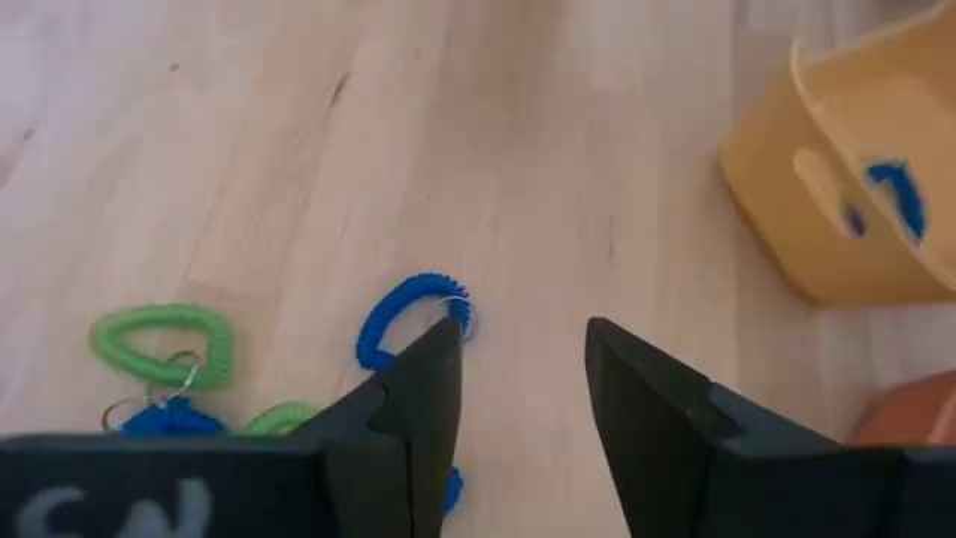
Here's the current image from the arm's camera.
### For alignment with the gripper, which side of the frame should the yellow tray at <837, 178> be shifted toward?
Left

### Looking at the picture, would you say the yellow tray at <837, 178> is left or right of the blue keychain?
Right

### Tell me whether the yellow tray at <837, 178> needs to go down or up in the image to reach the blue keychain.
Down

